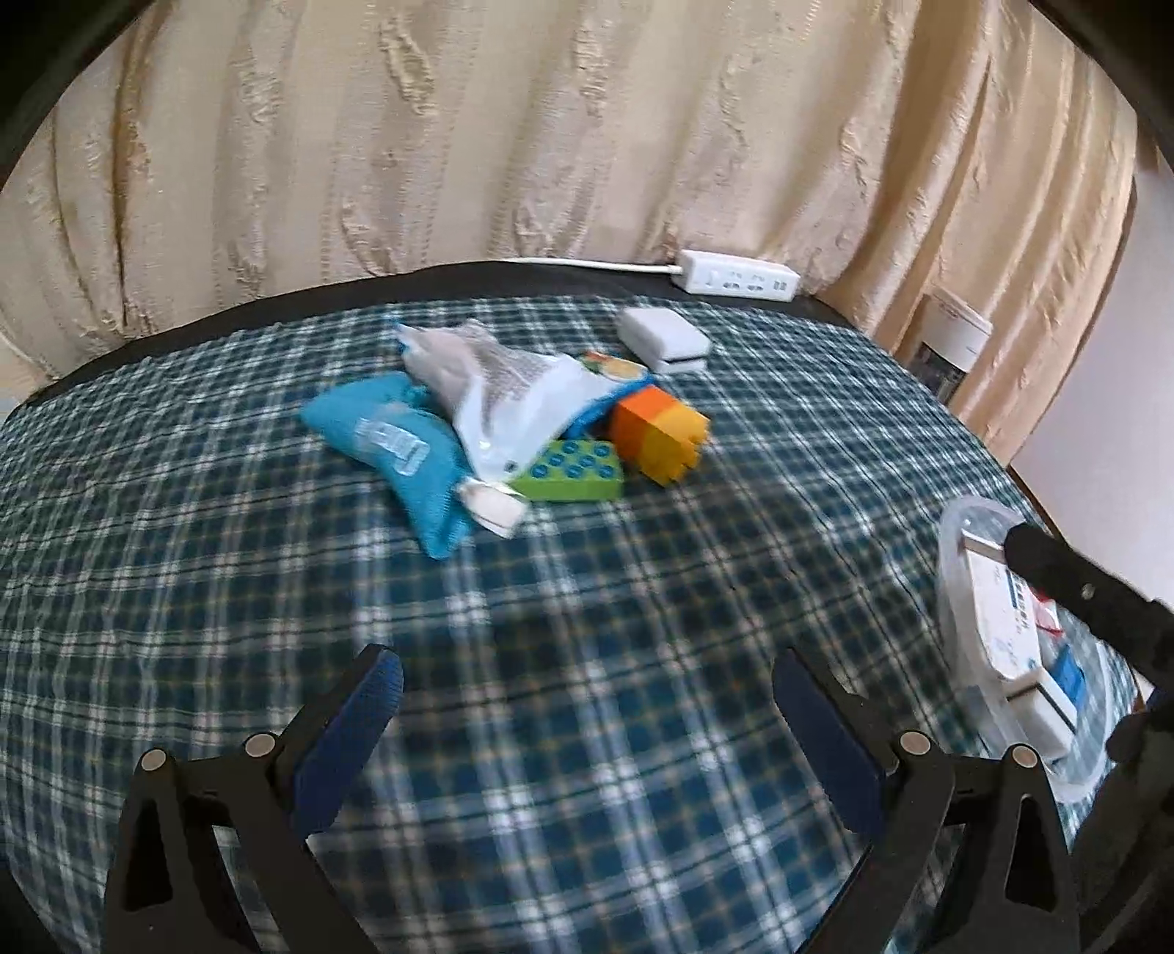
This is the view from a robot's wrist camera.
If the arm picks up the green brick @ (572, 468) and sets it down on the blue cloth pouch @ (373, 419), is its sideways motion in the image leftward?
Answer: yes
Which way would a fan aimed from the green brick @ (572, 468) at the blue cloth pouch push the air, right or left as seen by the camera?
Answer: left
